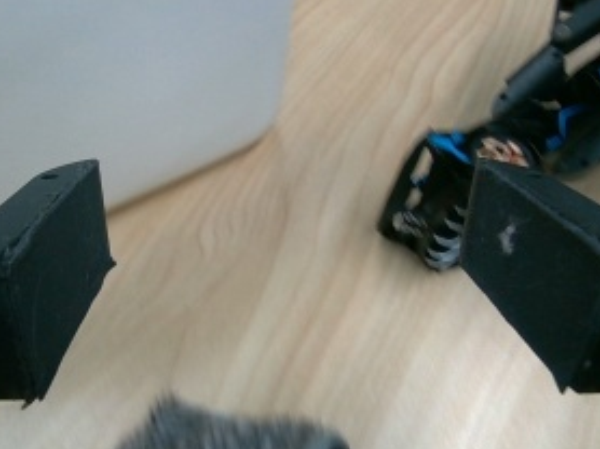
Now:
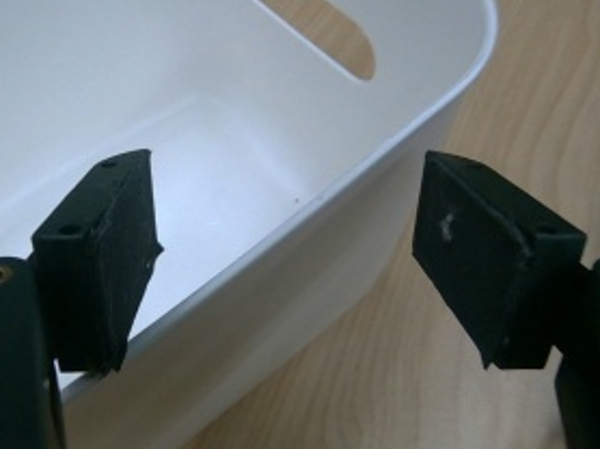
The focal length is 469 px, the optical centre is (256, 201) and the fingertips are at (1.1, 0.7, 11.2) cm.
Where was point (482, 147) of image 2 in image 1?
[377, 56]
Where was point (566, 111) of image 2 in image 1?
[451, 38]
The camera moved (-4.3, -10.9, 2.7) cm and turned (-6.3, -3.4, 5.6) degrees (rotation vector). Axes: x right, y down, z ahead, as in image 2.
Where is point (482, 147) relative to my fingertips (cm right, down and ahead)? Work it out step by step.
In image 1: (377, 56)
Lens distortion: small
Corrected for the turn = (377, 56) rotated by (6.3, 3.4, -5.6) degrees = (395, -19)
Shift in y = -19 - 147 = -166 px
Pixels from centre = -19 - 201 = -220 px
Depth = (focal length · move down - pixels from centre · move ahead) / shift = (469 · (-10.9) - (-220) · 2.7) / (-166) = (-5112.1 - (-594)) / (-166) = -4518.1 / (-166) = 27.2 cm
Right of the camera = (x - centre x) · depth / focal length = (482 - 256) · 27.2 / 469 = 13.1 cm
Down from the camera = (y - centre y) · depth / focal length = (147 - 201) · 27.2 / 469 = -3.1 cm
From the fingertips = (right, down, depth) - fingertips = (13.1, -3.1, 27.2) - (1.1, 0.7, 11.2) = (12.0, -3.8, 16.0) cm
Would the fingertips close on that exact spot? no
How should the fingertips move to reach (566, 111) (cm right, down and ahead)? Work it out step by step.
In image 1: (451, 38)
Lens distortion: small
Corrected for the turn = (451, 38) rotated by (6.3, 3.4, -5.6) degrees = (474, -49)
Shift in y = -49 - 111 = -160 px
Pixels from centre = -49 - 201 = -250 px
Depth = (focal length · move down - pixels from centre · move ahead) / shift = (469 · (-10.9) - (-250) · 2.7) / (-160) = (-5112.1 - (-675)) / (-160) = -4437.1 / (-160) = 27.7 cm
Right of the camera ≈ 18.5 cm
Down from the camera ≈ -5.4 cm
From the fingertips = (right, down, depth) - fingertips = (18.5, -5.4, 27.7) - (1.1, 0.7, 11.2) = (17.4, -6.1, 16.5) cm
Would the fingertips close on that exact spot? no
